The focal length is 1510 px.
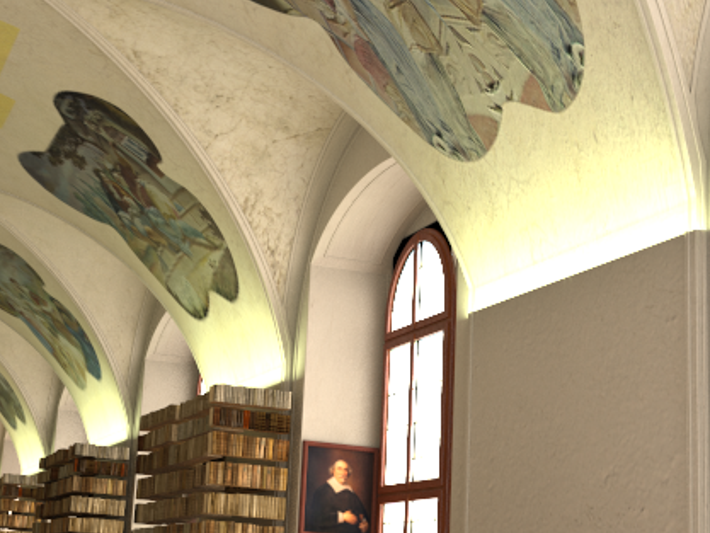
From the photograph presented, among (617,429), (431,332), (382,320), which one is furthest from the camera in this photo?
(382,320)

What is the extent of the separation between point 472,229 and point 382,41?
1.65m

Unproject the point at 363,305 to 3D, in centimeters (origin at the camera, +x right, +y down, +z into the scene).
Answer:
(8, 43, 1674)

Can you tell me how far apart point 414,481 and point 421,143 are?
4.47 metres

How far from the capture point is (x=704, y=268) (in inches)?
372

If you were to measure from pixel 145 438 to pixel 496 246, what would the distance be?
27.1ft

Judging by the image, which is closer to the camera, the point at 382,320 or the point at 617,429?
the point at 617,429

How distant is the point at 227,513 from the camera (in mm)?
15753

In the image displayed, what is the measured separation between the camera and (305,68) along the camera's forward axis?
1301cm

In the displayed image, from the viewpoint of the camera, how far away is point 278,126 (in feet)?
51.8

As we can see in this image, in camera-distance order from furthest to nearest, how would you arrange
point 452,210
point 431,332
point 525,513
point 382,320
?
point 382,320, point 431,332, point 452,210, point 525,513

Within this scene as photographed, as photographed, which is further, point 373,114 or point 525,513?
point 373,114

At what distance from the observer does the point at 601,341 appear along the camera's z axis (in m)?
10.4

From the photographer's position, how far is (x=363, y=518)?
640 inches

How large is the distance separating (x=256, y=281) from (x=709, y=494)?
8338 mm

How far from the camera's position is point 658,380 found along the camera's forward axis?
9.68 meters

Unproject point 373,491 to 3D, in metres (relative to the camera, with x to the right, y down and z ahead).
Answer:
(0.18, 2.39, 16.33)

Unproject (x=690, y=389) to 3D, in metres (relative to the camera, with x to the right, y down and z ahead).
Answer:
(1.97, 0.72, 9.32)

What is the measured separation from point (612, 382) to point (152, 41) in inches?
261

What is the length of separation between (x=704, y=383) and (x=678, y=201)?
1.17 meters

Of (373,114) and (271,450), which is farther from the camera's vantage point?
(271,450)

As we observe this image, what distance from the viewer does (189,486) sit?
16618 millimetres

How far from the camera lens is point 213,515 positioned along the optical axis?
52.7 feet
